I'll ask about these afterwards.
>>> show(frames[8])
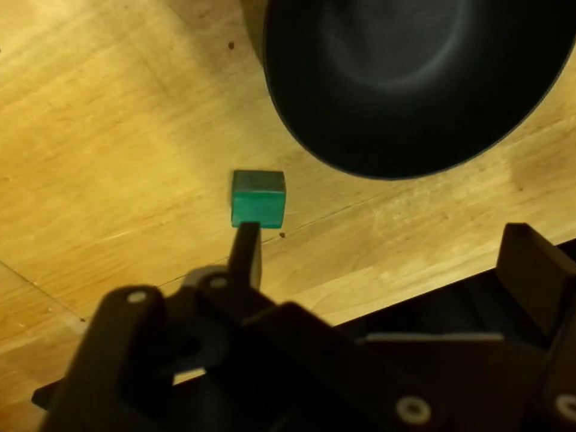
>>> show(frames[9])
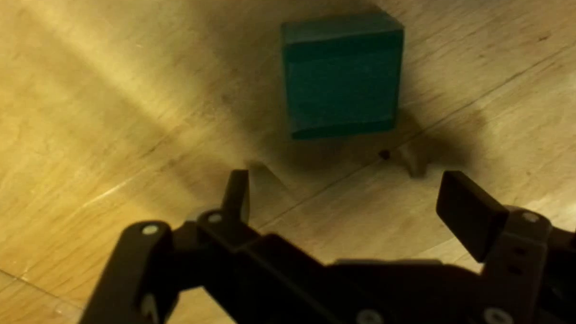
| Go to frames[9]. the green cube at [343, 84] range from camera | 12.1 cm |
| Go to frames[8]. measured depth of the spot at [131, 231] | 37.6 cm |
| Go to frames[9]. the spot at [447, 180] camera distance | 15.4 cm |
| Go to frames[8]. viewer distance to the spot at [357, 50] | 29.7 cm |
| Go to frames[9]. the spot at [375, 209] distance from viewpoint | 19.0 cm |
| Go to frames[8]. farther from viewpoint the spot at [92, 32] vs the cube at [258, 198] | the cube at [258, 198] |
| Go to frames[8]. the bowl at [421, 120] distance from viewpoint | 30.6 cm |
